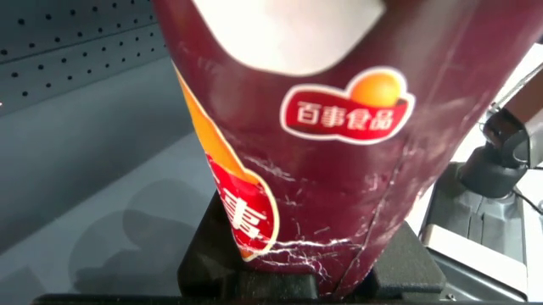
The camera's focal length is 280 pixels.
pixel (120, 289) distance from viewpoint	8.4 inches.
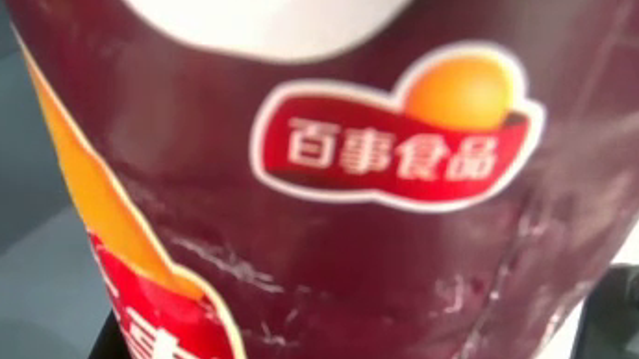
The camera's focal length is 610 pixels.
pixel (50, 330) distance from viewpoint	11.2 inches.
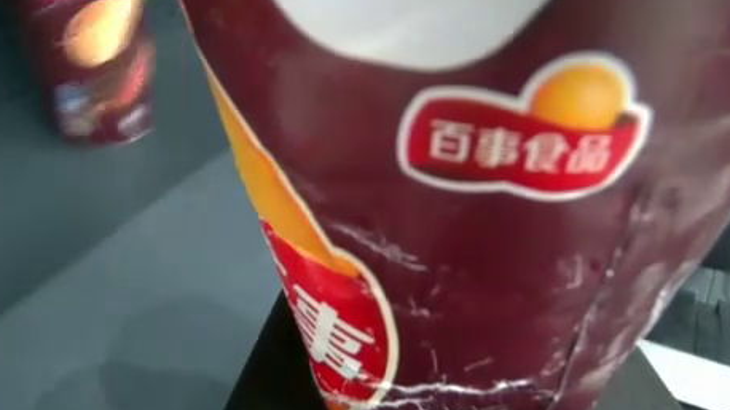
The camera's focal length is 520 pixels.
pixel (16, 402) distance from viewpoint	9.6 inches.
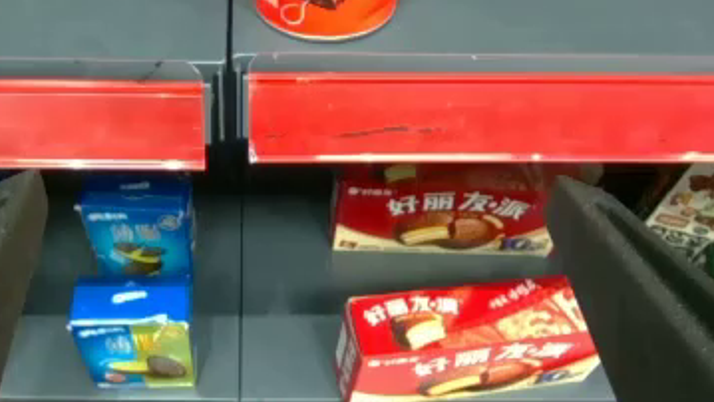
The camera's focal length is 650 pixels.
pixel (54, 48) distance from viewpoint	11.2 inches.
